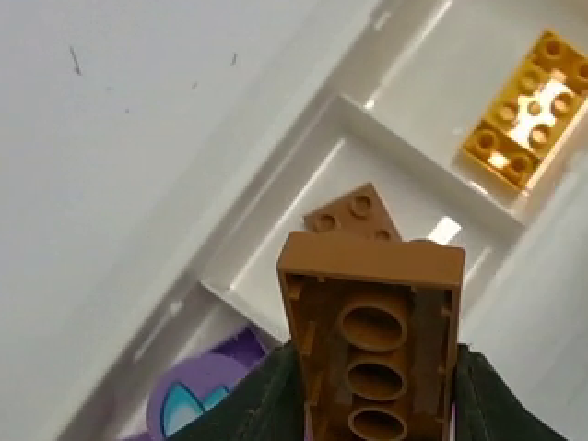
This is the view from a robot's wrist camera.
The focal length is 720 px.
[request] How much farther from the camera is the point at 117,39 than the point at 539,202? Give it in inches. Leave out the unit.
[reply] 2.9
[request] camera distance: the point at 168,214 less than the point at 399,432?
[reply] No
[request] Which of the two, the point at 332,21 or the point at 330,285, is further from the camera?
[reply] point at 332,21
[request] If I'm looking through this camera, how far away is the point at 341,262? Give it in inches. Leave out the unit.
[reply] 4.8
[request] For the log: distance between the point at 539,202 and the point at 330,285? Give it in inches. Leave out the unit.
[reply] 6.0
